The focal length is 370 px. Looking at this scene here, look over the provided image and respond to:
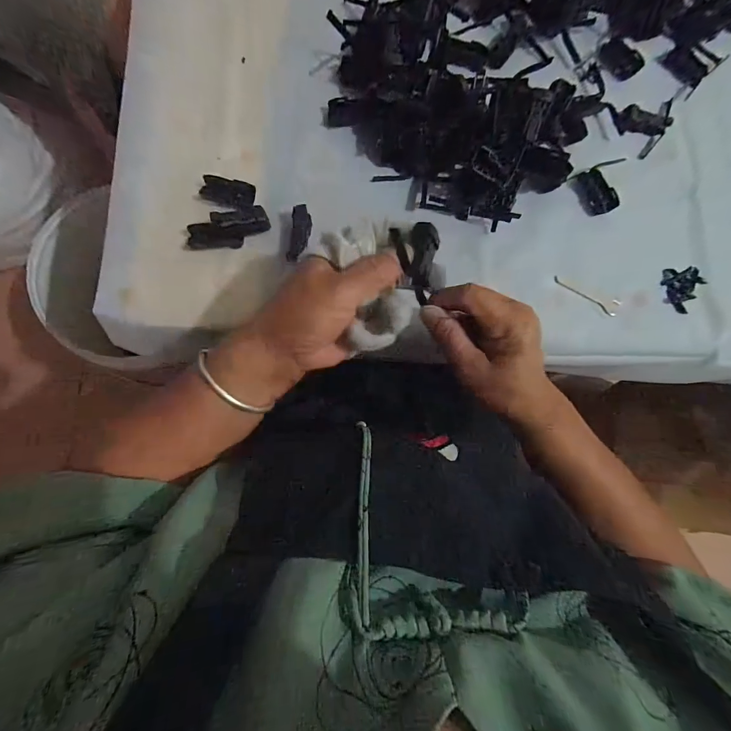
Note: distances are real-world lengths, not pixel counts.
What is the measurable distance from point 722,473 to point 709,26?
493 mm

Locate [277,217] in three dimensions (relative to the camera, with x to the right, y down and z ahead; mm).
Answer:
(-80, -135, 340)

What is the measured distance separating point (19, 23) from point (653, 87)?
83.5 centimetres

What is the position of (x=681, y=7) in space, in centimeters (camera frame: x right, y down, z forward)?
(34.8, -39.4, 41.1)

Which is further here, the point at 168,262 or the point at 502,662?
the point at 168,262

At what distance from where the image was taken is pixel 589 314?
365 millimetres

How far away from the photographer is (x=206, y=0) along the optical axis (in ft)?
1.186

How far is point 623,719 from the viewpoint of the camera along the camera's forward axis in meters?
0.147

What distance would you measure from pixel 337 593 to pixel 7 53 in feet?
2.809

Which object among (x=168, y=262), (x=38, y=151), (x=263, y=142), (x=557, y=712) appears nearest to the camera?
(x=557, y=712)

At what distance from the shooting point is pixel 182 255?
0.326 m

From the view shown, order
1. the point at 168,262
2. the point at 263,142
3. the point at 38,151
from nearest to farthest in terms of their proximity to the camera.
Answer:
the point at 168,262, the point at 263,142, the point at 38,151

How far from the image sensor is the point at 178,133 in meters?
0.337

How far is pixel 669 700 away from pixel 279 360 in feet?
0.861

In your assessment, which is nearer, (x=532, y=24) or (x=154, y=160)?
(x=154, y=160)

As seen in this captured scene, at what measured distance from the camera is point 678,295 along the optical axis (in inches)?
14.31

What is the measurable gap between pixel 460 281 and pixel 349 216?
0.400ft

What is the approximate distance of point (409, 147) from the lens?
352mm

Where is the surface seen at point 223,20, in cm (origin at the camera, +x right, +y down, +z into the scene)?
(-13.7, -33.4, 36.2)

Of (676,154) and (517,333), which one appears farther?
(676,154)

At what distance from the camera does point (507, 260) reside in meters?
0.362

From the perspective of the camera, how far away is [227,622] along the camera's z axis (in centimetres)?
15.4

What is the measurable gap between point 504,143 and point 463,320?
0.192 meters
